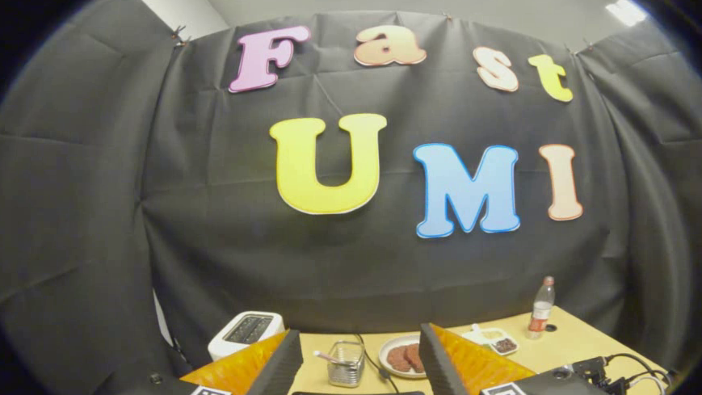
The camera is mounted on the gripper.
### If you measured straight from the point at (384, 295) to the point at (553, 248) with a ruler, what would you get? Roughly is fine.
67 centimeters

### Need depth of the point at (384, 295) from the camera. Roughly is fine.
75 centimeters

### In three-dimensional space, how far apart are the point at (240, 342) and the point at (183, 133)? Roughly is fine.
80 centimeters

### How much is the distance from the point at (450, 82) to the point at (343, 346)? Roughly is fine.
99 centimeters

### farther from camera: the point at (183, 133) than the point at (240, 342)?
yes

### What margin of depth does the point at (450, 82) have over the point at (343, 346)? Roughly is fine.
20 centimeters

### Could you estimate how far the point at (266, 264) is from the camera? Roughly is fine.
75 centimeters

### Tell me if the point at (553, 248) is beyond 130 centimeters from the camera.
no

